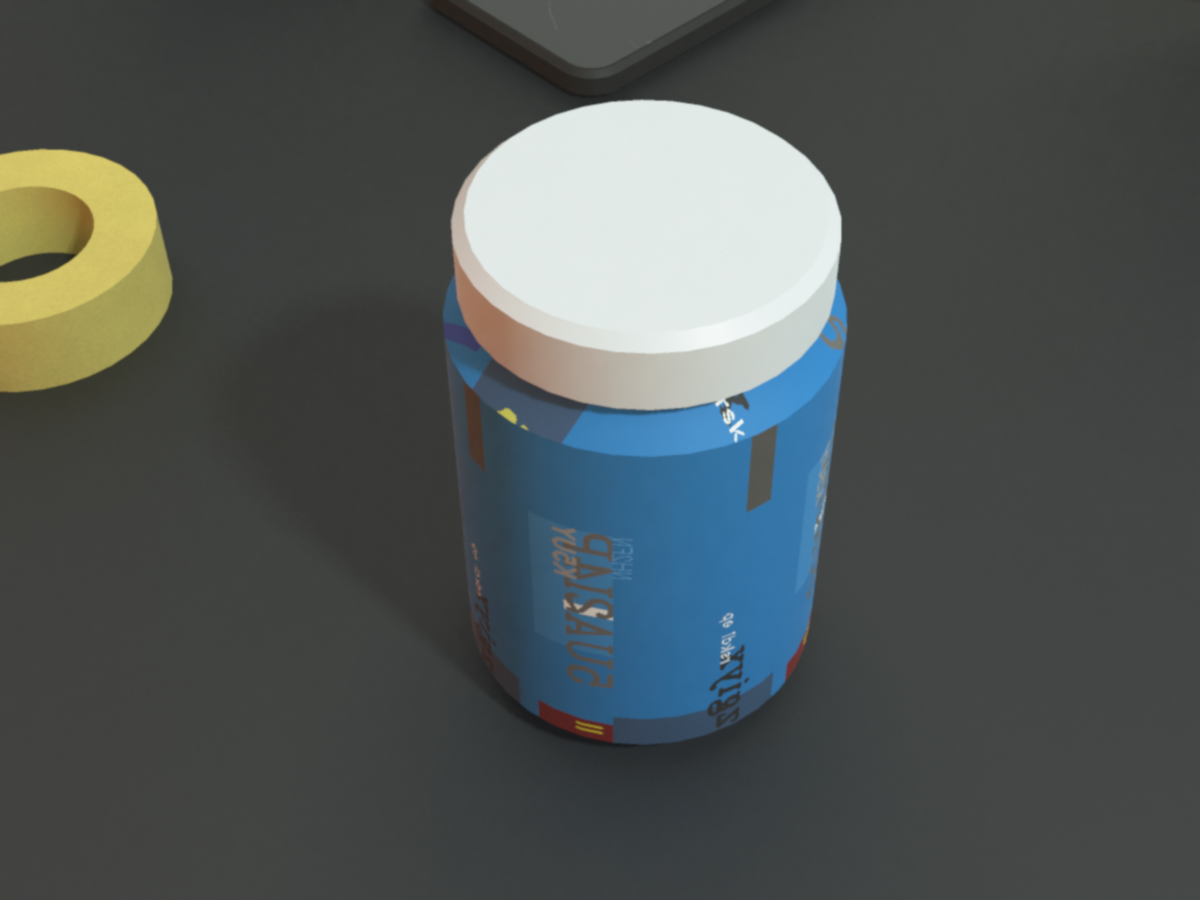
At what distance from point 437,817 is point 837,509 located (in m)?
0.10

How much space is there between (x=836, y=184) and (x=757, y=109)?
34mm

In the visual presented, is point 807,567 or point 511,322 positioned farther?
point 807,567

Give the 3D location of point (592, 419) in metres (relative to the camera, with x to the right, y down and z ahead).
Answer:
(-0.001, -0.004, 0.257)

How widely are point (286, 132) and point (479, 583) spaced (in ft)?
0.58

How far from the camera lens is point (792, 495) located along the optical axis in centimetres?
27.8

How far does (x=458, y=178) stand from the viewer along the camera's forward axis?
16.82 inches

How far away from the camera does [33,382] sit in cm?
37.7

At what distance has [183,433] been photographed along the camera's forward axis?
1.214ft

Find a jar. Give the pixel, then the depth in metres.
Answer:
(643,413), 0.257 metres

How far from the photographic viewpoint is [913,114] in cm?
44.3

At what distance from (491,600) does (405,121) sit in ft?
0.59

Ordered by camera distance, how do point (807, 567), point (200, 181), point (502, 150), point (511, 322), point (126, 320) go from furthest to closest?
point (200, 181), point (126, 320), point (807, 567), point (502, 150), point (511, 322)

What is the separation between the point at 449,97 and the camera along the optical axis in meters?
0.45

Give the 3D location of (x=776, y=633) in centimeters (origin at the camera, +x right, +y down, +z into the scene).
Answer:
(3.0, 3.1, 30.3)

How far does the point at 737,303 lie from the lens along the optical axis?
249mm

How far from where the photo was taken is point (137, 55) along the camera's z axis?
46.3 centimetres

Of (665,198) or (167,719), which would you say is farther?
(167,719)
